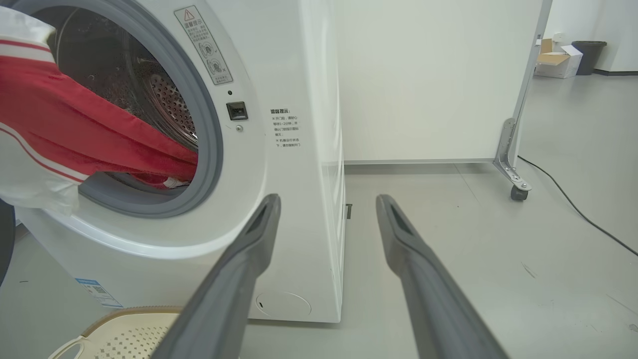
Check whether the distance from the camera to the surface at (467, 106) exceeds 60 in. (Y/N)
N.
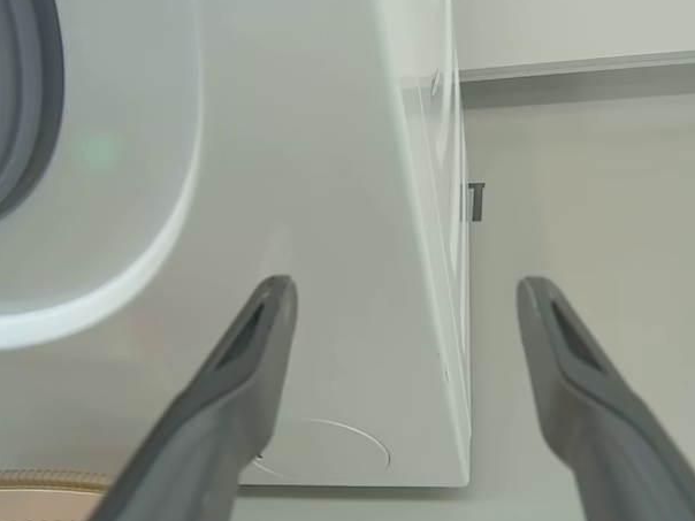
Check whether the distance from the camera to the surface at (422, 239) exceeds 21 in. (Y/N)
N.
